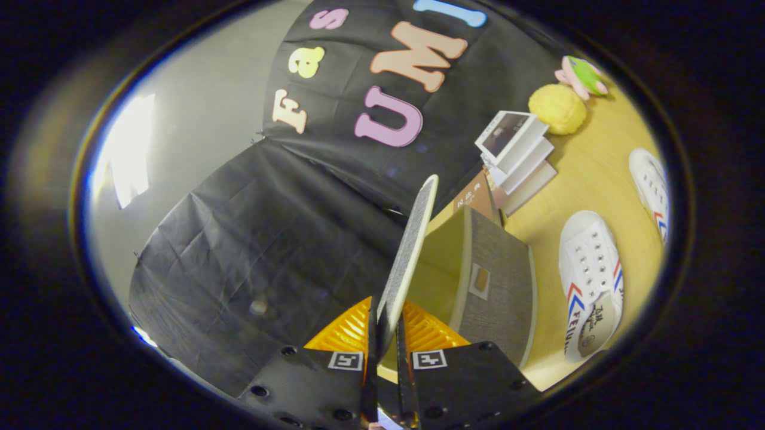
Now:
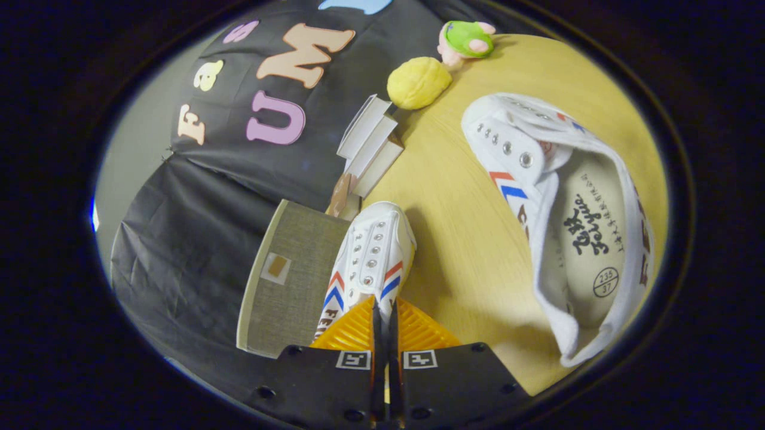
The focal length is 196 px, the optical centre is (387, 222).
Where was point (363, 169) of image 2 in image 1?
[516, 186]
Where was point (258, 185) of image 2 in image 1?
[359, 183]
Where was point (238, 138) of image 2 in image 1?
[344, 132]
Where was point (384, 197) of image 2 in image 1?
[542, 217]
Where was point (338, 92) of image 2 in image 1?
[460, 102]
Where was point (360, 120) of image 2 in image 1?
[520, 136]
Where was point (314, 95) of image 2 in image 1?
[433, 100]
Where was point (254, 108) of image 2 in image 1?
[367, 104]
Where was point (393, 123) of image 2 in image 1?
[550, 145]
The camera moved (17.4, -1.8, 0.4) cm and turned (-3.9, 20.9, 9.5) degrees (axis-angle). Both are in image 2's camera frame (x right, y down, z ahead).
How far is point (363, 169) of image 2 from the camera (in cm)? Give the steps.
Match in image 1: (516, 186)
Lens distortion: too large to triangulate
Depth by eye ~ 43.3 cm
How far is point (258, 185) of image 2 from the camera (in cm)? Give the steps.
Match in image 1: (359, 183)
Lens distortion: too large to triangulate
Depth by eye ~ 94.8 cm
